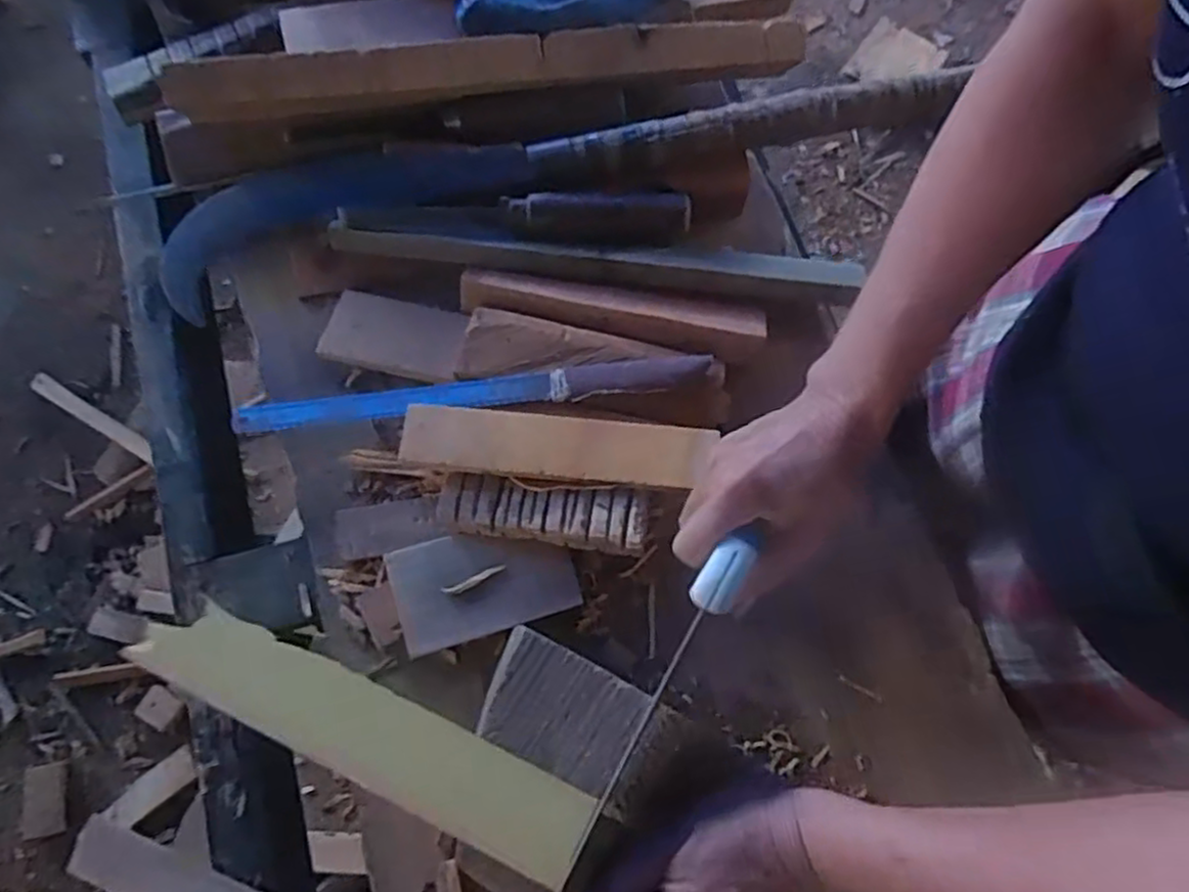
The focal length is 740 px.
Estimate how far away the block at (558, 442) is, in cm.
48.0
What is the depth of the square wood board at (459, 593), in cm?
48.0
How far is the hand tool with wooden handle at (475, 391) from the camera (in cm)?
49.9
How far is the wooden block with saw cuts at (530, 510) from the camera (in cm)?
47.4
